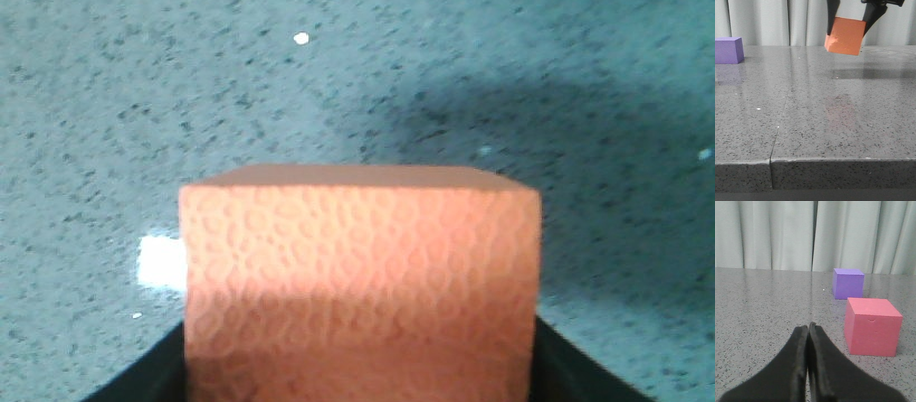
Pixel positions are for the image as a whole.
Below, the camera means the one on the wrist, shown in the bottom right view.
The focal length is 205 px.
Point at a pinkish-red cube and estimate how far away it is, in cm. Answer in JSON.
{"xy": [872, 326], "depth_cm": 26.1}
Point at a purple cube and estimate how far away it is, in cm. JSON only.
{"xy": [847, 283], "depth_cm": 45.8}
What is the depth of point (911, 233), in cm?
68.0
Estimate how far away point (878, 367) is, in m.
0.255
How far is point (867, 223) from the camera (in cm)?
66.4
